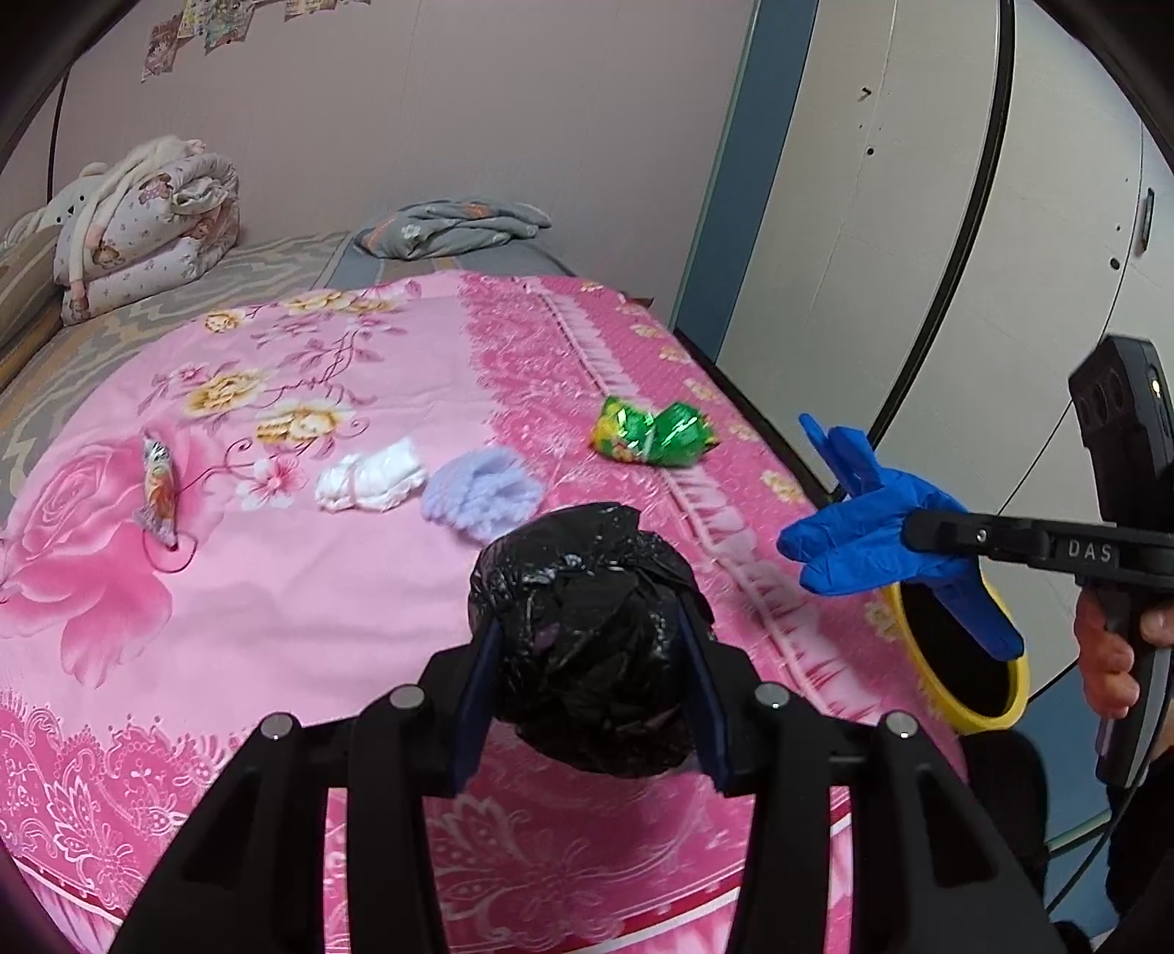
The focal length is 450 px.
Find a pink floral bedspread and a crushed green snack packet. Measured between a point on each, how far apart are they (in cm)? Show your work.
Pink floral bedspread: pixel (331, 588), depth ≈ 24.7 cm
Crushed green snack packet: pixel (650, 434), depth ≈ 37.4 cm
Gap across the image ≈ 24.1 cm
Depth gap = 37.4 - 24.7 = 12.7 cm
Total distance = sqrt(gap across the image^2 + depth gap^2) = sqrt(24.1^2 + 12.7^2) = 27.2 cm
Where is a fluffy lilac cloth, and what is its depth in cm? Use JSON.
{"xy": [481, 492], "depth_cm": 27.2}
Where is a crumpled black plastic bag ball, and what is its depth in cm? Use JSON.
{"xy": [588, 646], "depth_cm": 9.5}
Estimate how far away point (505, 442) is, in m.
0.379
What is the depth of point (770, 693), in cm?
7.5
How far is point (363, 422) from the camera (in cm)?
36.1
